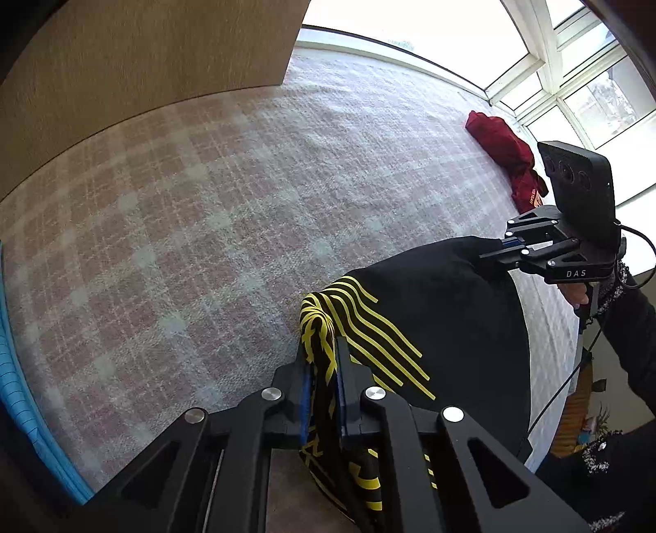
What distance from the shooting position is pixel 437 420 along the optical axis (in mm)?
66

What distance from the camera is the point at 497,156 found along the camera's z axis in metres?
0.327

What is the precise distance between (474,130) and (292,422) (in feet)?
1.555

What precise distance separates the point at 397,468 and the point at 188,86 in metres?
0.240

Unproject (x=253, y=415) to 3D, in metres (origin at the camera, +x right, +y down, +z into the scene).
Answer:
(-0.022, 0.043, 0.068)

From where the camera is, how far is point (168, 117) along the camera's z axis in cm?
13.7

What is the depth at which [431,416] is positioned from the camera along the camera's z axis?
2.76 inches

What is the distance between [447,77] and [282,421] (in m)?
0.699

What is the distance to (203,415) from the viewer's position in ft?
0.216

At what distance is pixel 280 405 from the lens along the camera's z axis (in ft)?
0.247

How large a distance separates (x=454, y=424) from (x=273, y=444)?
0.189 ft

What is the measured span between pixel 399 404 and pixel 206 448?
0.063m

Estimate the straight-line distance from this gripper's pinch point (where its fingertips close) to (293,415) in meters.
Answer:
0.059

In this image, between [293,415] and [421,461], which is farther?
[293,415]

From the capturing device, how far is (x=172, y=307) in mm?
118

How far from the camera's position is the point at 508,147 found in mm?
301

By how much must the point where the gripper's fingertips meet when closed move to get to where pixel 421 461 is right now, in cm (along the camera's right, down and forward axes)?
(2.5, 1.3, -8.2)

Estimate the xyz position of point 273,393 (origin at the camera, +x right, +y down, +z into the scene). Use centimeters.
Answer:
(-1.8, 4.0, 7.9)

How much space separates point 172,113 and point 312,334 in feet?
0.633

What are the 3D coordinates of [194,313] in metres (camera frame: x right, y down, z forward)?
(-0.070, 0.019, 0.121)

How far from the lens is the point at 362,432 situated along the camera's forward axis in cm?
6.6
